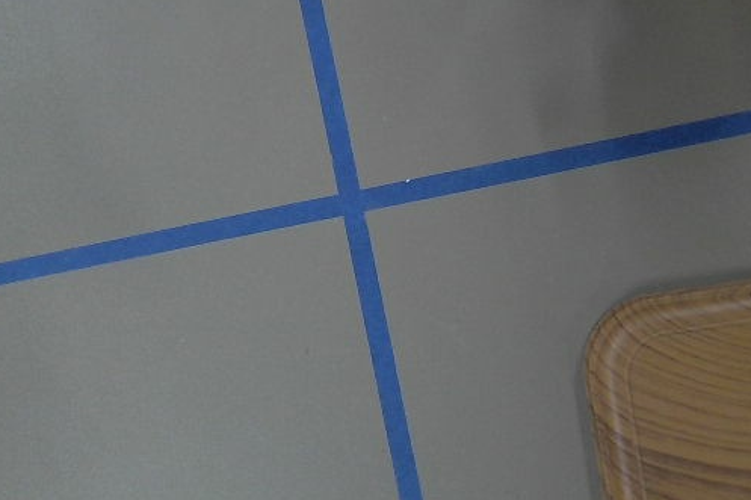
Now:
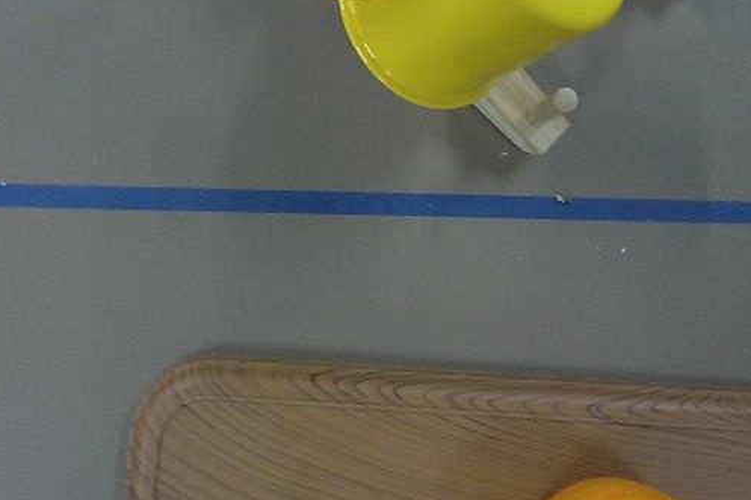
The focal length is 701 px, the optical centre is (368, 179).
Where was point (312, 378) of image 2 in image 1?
out of view
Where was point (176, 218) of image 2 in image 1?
[573, 176]
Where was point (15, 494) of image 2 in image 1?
[492, 459]
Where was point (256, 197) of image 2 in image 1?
[643, 139]
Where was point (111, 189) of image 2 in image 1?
[506, 163]
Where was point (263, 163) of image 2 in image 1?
[642, 107]
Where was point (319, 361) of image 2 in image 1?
[745, 280]
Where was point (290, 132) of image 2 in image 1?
[660, 71]
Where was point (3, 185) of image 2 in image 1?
[408, 182]
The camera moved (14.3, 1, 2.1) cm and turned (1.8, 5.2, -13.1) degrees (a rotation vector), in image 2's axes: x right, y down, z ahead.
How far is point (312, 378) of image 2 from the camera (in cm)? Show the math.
Match in image 1: out of view, so can't triangulate
Depth by eye ~ 28.8 cm
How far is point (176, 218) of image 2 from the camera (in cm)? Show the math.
Match in image 1: (573, 176)
Lens distortion: small
With the camera's turn undone = (573, 176) rotated by (-1.8, -5.2, 13.1) degrees = (499, 236)
Shift in x = 499 - 176 = 323 px
Pixels from centre = 499 - 368 = 131 px
Depth = (focal length * move right - pixels from centre * move ahead) / shift = (701 * 14.3 - 131 * 2.1) / 323 = (10024.3 - 275.1) / 323 = 9749.2 / 323 = 30.2 cm
